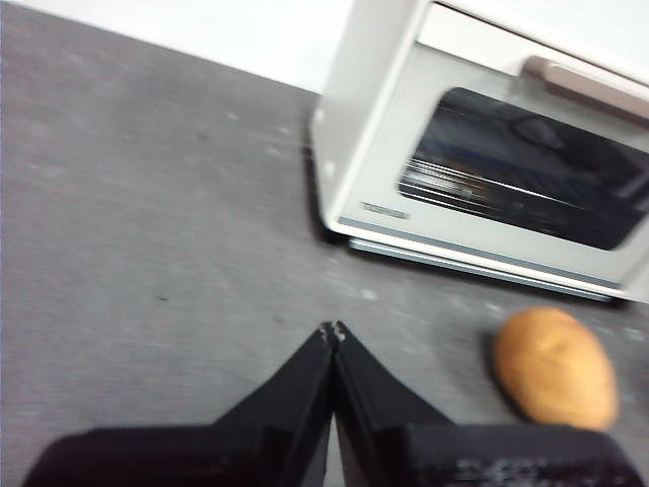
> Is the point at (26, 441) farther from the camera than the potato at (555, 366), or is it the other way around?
The potato at (555, 366).
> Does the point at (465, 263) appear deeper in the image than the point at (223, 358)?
Yes.
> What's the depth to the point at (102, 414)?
~21.5 centimeters.
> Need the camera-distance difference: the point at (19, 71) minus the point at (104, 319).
~19.6 centimeters.
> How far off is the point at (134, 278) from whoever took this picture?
~28.8 centimeters.
